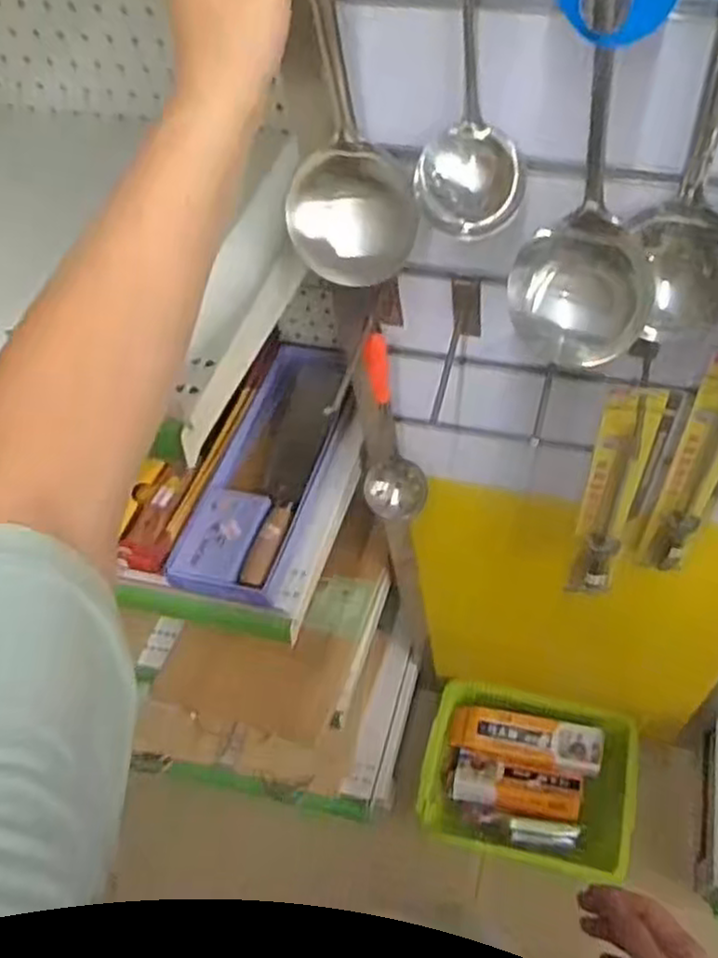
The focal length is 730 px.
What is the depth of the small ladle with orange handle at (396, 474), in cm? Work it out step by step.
Opposite edges: (382, 333), (383, 519)
True size across the line of sight ≈ 18.4 cm
Apparent size = √((383 − 382)² + (519 − 333)²) = 186 px
Distance from the camera = focal length × true size / apparent size = 730 × 18.4 / 186 = 72.2 cm
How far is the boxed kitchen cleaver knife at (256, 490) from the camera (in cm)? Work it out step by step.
Opposite edges: (328, 349), (212, 596)
True size across the line of sight ≈ 31.6 cm
Apparent size = √((328 − 212)² + (596 − 349)²) = 273 px
Distance from the camera = focal length × true size / apparent size = 730 × 31.6 / 273 = 84.5 cm
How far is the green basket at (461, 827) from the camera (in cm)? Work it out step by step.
Opposite edges: (423, 756), (636, 806)
True size across the line of sight ≈ 40.4 cm
Apparent size = √((636 − 423)² + (806 − 756)²) = 219 px
Distance from the camera = focal length × true size / apparent size = 730 × 40.4 / 219 = 134.7 cm
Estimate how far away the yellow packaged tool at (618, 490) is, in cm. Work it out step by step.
Opposite edges: (644, 387), (573, 592)
True size across the line of sight ≈ 20.0 cm
Apparent size = √((644 − 573)² + (592 − 387)²) = 217 px
Distance from the camera = focal length × true size / apparent size = 730 × 20.0 / 217 = 67.3 cm
